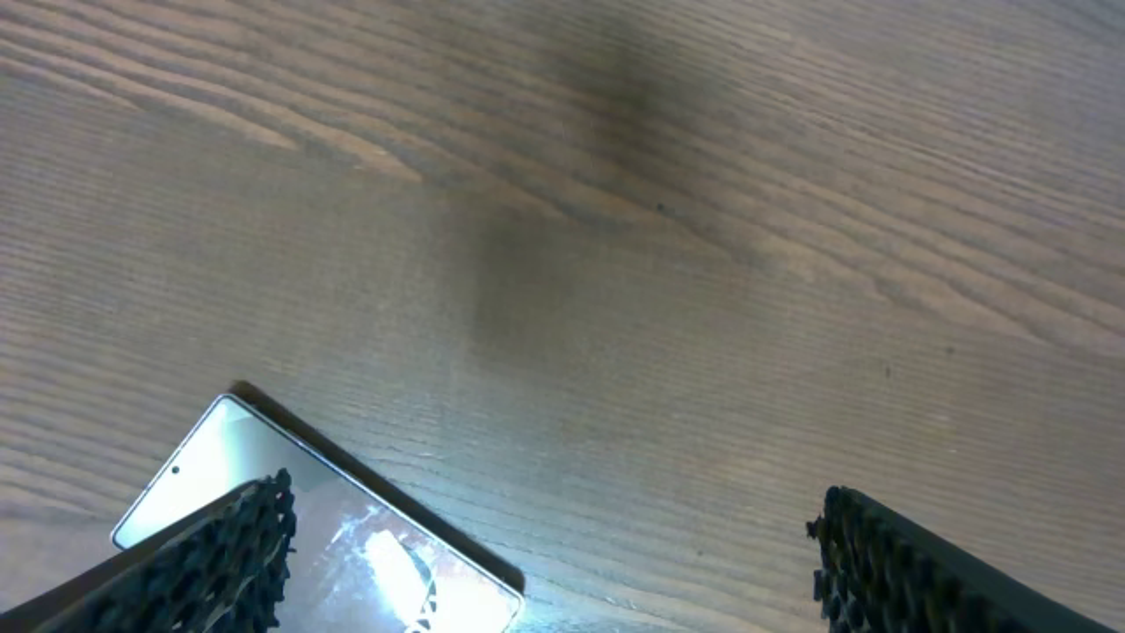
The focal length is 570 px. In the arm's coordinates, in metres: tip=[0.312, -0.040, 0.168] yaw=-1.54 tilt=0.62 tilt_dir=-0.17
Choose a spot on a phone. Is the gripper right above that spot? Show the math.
Phone: at (384, 579)
Where the gripper would land: (512, 443)
Error right in the picture ≈ -0.055 m
Error up in the picture ≈ -0.058 m
Picture right, in the arm's axes = (cos(yaw), sin(yaw)) = (cos(-1.54), sin(-1.54)) = (0.031, -1.000)
Picture up, in the arm's axes = (-sin(yaw), cos(yaw)) = (1.000, 0.031)
Move = error right · picture right + error up · picture up = -0.055 · (0.031, -1.000) + (-0.058) · (1.000, 0.031) = (-0.060, 0.053) m
Target = tip + move = (0.312, -0.040) + (-0.060, 0.053) = (0.252, 0.013) m
Length of the move = √((-0.060)² + 0.053²) = 0.080 m
Lined up (within 0.02 m)? 0.080 ≥ 0.02, so no
